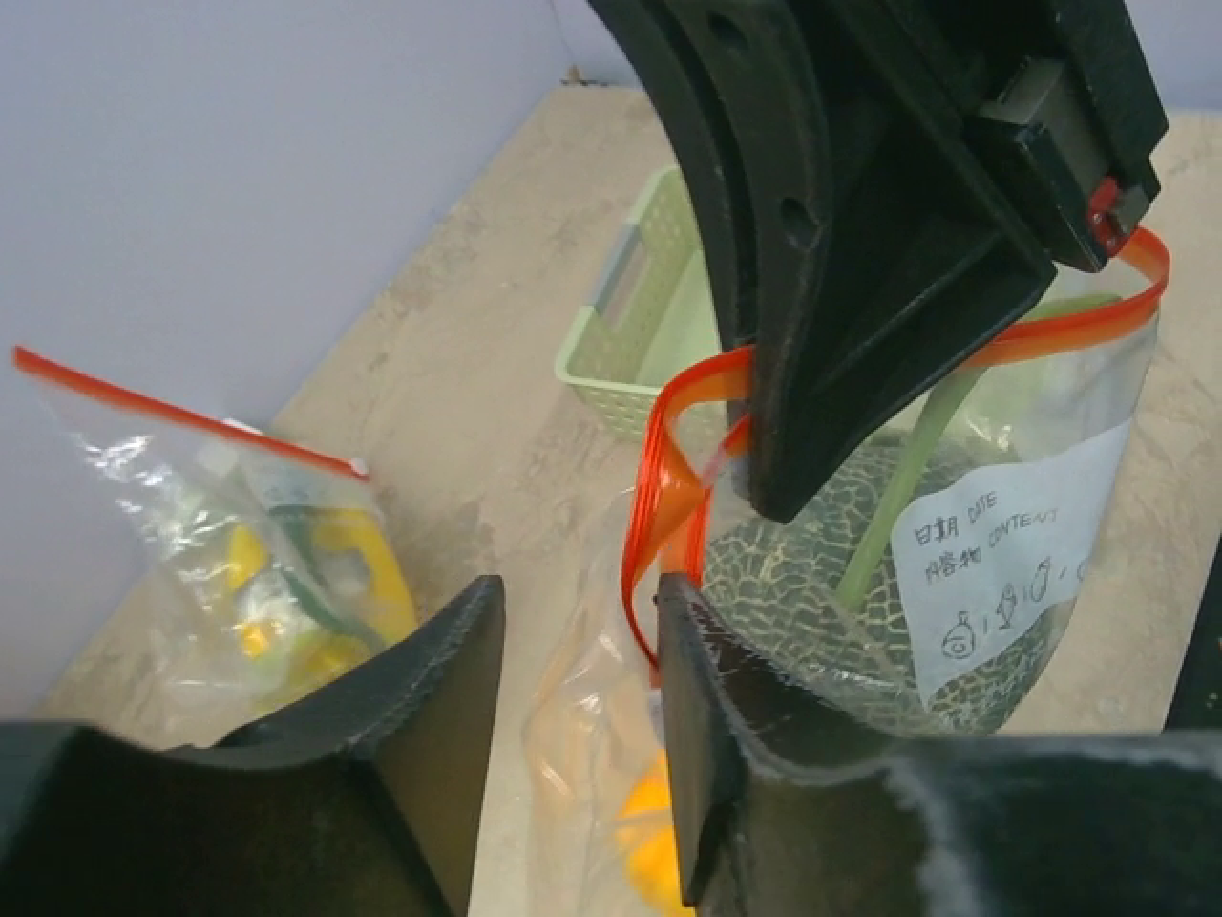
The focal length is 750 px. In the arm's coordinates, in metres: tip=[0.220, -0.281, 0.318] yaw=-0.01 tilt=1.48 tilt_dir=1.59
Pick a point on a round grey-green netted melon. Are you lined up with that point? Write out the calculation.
Round grey-green netted melon: at (774, 574)
Spot straight below the gripper: (796, 845)
Offset right in the image ≈ 0.033 m (measured in the arm's xy plane; from this camera angle, the point appears left of the landing spot)
Offset up in the image ≈ 0.029 m
Image right, in the arm's axes = (cos(yaw), sin(yaw)) = (cos(-0.01), sin(-0.01)) = (1.000, -0.010)
Image up, in the arm's axes = (-sin(yaw), cos(yaw)) = (0.010, 1.000)
Move = offset right × image right + offset up × image up = 0.033 × (1.000, -0.010) + 0.029 × (0.010, 1.000) = (0.033, 0.029) m
Target = tip + move = (0.220, -0.281) + (0.033, 0.029) = (0.253, -0.252) m
Length of the move = √(0.033² + 0.029²) = 0.044 m
Lined up (within 0.02 m)? 0.044 ≥ 0.02, so no
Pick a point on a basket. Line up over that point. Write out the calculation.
Basket: at (646, 325)
Spot straight below the gripper: (796, 845)
Offset right in the image ≈ -0.057 m
Offset up in the image ≈ 0.359 m
Image right, in the arm's axes = (cos(yaw), sin(yaw)) = (cos(-0.01), sin(-0.01)) = (1.000, -0.010)
Image up, in the arm's axes = (-sin(yaw), cos(yaw)) = (0.010, 1.000)
Move = offset right × image right + offset up × image up = -0.057 × (1.000, -0.010) + 0.359 × (0.010, 1.000) = (-0.053, 0.360) m
Target = tip + move = (0.220, -0.281) + (-0.053, 0.360) = (0.167, 0.079) m
Length of the move = √((-0.053)² + 0.360²) = 0.364 m
Lined up before moving (within 0.02 m)? 0.364 ≥ 0.02, so no
